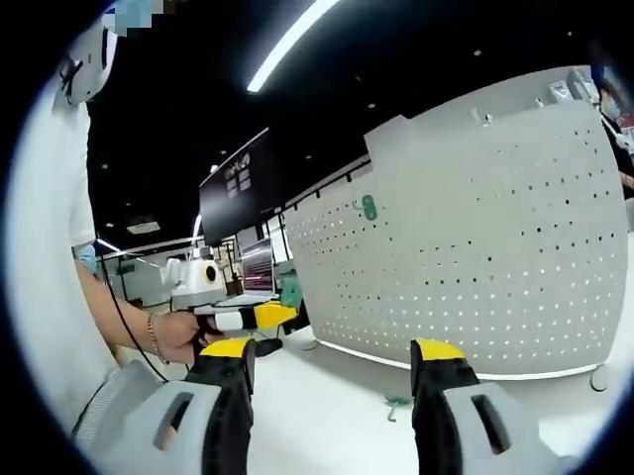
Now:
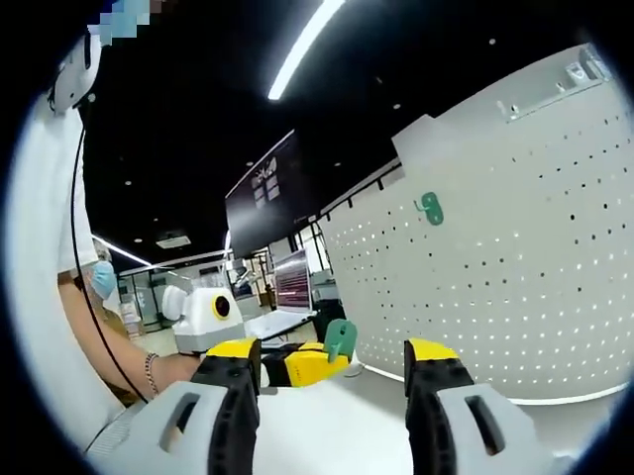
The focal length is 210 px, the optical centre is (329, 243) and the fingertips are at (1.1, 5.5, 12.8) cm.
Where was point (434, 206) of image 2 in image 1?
[371, 206]
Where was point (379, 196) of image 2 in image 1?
[345, 189]
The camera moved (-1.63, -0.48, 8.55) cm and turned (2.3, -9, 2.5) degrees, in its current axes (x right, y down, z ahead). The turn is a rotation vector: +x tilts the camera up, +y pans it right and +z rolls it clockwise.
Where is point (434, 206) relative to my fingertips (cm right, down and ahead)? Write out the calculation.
In image 1: (371, 206)
Lens distortion: too large to triangulate
Depth ≈ 25.2 cm
Right of the camera ≈ 14.0 cm
Down from the camera ≈ -5.0 cm
From the fingertips = (right, down, depth) − fingertips = (14.0, -5.0, 25.2) − (1.1, 5.5, 12.8) = (12.9, -10.5, 12.4) cm
Between the fingers? no
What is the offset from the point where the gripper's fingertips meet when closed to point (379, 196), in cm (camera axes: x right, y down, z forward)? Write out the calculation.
In image 1: (345, 189)
Lens distortion: too large to triangulate
Depth ≈ 33.3 cm
Right of the camera ≈ 8.3 cm
Down from the camera ≈ -7.8 cm
From the fingertips = (right, down, depth) − fingertips = (8.3, -7.8, 33.3) − (1.1, 5.5, 12.8) = (7.2, -13.3, 20.5) cm
Between the fingers? no
